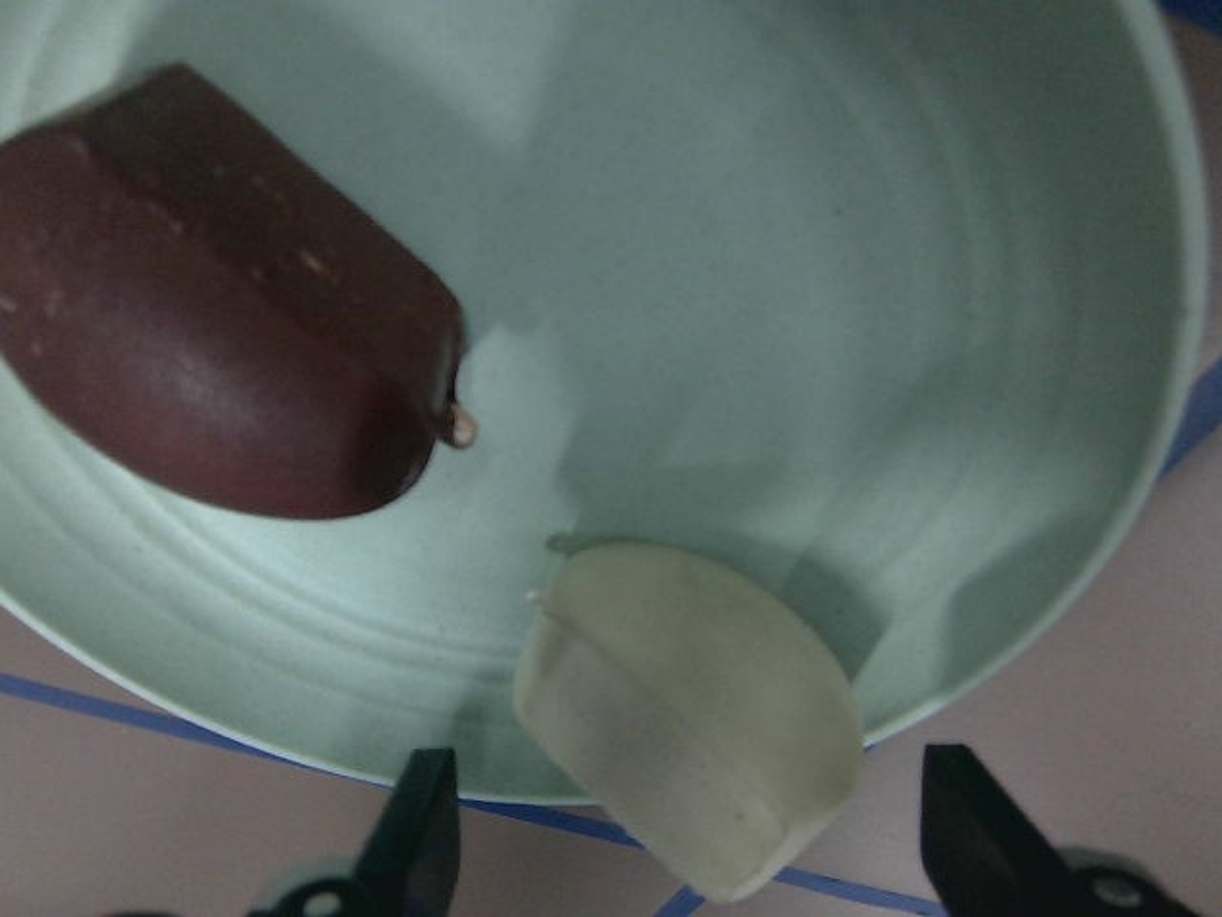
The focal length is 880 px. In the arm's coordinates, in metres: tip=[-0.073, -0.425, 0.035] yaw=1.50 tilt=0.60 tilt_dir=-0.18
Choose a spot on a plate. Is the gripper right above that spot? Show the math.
Plate: at (829, 285)
Going straight down, the gripper lands at: (684, 778)
Error right in the image ≈ 0.019 m
Error up in the image ≈ 0.082 m
Image right, in the arm's axes = (cos(yaw), sin(yaw)) = (cos(1.50), sin(1.50)) = (0.071, 0.997)
Image up, in the arm's axes = (-sin(yaw), cos(yaw)) = (-0.997, 0.071)
Move = error right × image right + error up × image up = 0.019 × (0.071, 0.997) + 0.082 × (-0.997, 0.071) = (-0.080, 0.025) m
Goal = tip + move = (-0.073, -0.425) + (-0.080, 0.025) = (-0.153, -0.400) m
Length of the move = √((-0.080)² + 0.025²) = 0.084 m
Lined up (within 0.02 m)? 0.084 ≥ 0.02, so no
